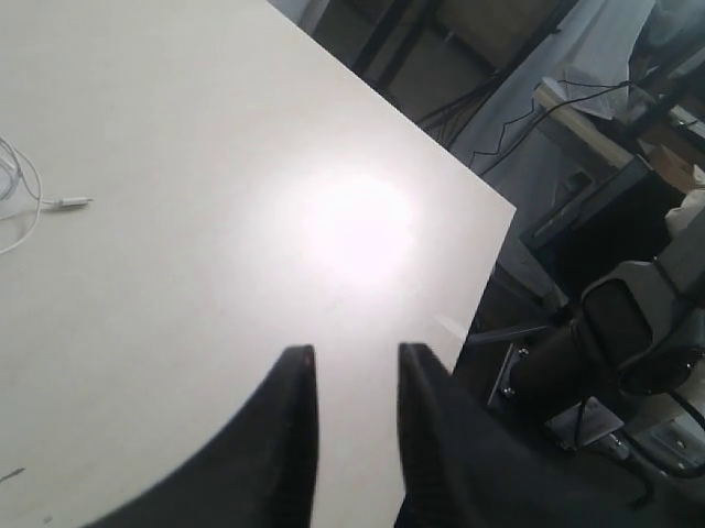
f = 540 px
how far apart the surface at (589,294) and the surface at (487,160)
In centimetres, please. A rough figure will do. I get 134 cm.
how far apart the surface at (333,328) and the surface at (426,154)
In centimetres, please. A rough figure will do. I get 44 cm.
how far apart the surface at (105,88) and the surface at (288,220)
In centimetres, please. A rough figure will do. I get 23 cm.
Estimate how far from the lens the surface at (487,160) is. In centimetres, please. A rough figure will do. 179 cm.
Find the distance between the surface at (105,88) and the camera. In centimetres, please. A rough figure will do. Depth: 56 cm.
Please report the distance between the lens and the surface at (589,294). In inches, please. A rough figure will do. The camera is 20 in from the surface at (589,294).
